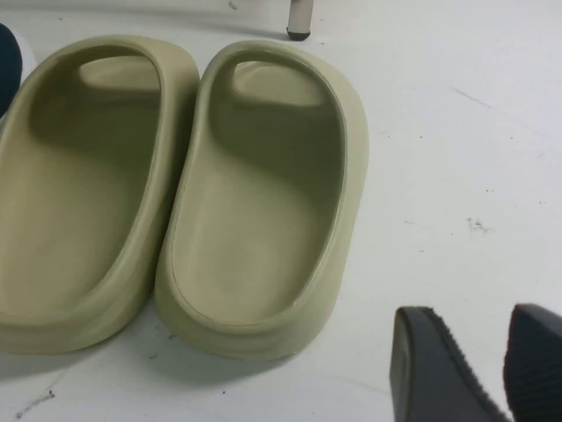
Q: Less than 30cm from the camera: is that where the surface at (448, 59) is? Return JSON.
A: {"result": false}
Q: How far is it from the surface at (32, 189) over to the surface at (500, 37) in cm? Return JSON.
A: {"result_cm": 43.0}
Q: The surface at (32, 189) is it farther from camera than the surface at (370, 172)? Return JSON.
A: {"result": false}
